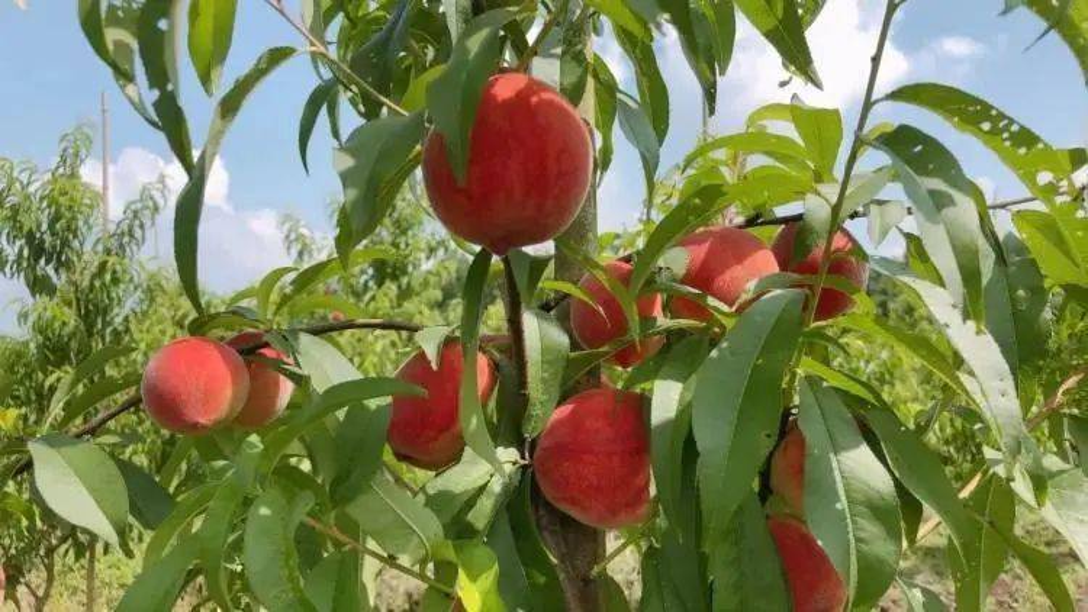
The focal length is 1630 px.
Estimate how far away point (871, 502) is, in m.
0.699
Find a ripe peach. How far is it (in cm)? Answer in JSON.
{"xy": [514, 167], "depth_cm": 68.0}
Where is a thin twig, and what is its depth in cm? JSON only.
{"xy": [517, 328], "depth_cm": 77.6}
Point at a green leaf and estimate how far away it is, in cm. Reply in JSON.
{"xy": [742, 403], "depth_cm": 69.7}
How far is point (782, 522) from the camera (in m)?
0.791
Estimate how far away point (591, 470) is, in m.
0.779
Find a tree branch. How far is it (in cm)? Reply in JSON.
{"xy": [374, 554], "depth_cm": 73.4}
